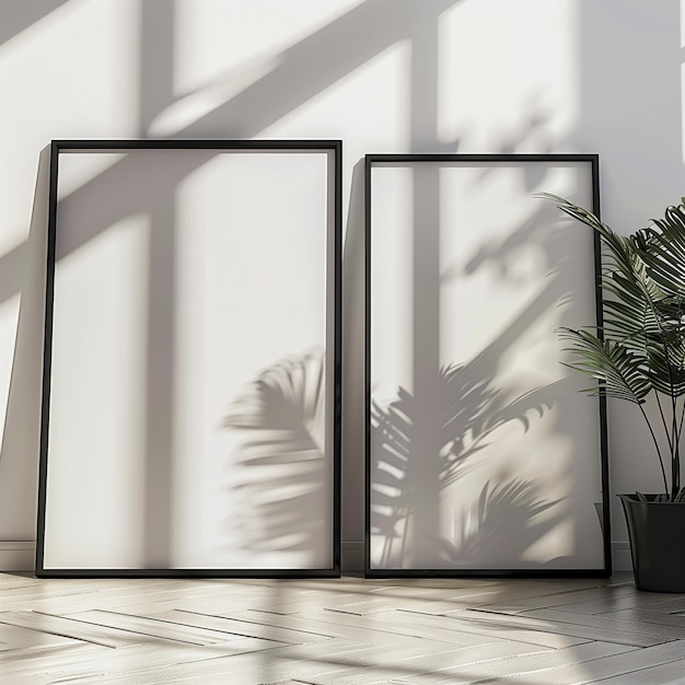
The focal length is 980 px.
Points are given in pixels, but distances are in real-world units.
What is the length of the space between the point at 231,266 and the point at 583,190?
114 cm

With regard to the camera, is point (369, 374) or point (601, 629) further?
point (369, 374)

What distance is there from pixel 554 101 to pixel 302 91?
82 centimetres

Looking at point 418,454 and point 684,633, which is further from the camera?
point 418,454

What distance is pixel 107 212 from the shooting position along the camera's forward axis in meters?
3.08

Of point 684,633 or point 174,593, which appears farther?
point 174,593

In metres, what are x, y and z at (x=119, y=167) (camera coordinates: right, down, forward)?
(-0.71, -0.56, 3.11)

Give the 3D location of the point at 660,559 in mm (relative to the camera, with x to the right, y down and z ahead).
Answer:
(849, 580, 2607)

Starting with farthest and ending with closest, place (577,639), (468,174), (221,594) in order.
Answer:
1. (468,174)
2. (221,594)
3. (577,639)

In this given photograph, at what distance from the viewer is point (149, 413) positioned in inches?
118

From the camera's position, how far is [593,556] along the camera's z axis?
293cm

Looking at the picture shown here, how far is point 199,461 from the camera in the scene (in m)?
2.97

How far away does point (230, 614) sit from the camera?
227cm

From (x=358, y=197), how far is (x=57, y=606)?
5.02ft

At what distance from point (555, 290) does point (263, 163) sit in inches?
39.4

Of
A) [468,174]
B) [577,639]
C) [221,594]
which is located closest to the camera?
[577,639]

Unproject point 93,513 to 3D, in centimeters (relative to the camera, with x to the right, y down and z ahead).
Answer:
(-75, 52, 295)

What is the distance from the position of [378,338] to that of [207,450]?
63cm

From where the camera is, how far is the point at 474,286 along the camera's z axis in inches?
120

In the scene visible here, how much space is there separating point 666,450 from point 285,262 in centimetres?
133

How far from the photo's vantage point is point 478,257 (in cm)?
304

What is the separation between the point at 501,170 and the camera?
10.1 ft

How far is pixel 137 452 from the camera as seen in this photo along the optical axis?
2.98 m
